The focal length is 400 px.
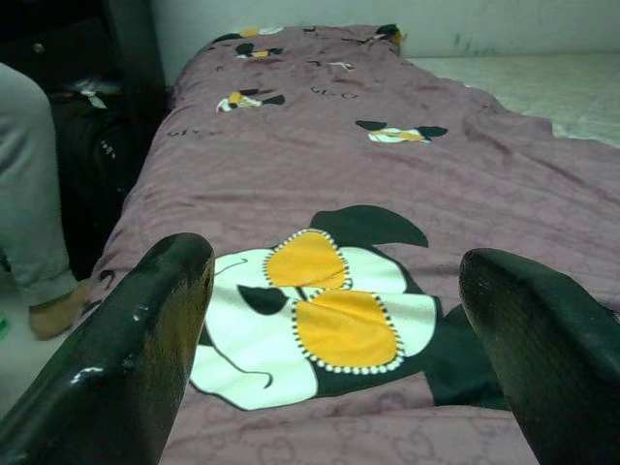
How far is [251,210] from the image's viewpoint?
415 millimetres

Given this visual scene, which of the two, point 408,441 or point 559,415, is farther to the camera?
point 408,441

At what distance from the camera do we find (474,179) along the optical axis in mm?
454

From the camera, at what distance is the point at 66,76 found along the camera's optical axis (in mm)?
915

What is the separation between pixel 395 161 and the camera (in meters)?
0.518

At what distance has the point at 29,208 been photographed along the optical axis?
71.8cm

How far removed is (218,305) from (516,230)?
0.916ft

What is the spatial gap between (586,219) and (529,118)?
13.68 inches

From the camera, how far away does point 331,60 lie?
3.506 ft

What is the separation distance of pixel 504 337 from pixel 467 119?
0.654 meters

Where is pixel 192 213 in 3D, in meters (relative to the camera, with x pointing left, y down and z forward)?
(0.126, -0.019, 0.414)

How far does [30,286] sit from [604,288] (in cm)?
90.6

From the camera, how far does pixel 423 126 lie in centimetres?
66.4

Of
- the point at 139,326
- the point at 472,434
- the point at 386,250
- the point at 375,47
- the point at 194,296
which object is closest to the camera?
the point at 139,326

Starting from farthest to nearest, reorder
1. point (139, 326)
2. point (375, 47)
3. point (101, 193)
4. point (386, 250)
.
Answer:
point (375, 47), point (101, 193), point (386, 250), point (139, 326)

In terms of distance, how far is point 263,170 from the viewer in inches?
19.97

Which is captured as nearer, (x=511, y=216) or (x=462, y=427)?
(x=462, y=427)

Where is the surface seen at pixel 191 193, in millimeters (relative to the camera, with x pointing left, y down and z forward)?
(138, -44, 451)

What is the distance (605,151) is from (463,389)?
0.460 metres

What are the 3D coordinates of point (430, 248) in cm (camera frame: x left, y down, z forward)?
(-10.4, 1.4, 34.7)

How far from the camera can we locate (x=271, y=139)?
0.599 m

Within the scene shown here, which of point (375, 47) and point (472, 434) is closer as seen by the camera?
point (472, 434)

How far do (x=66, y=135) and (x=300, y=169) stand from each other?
60.5 centimetres
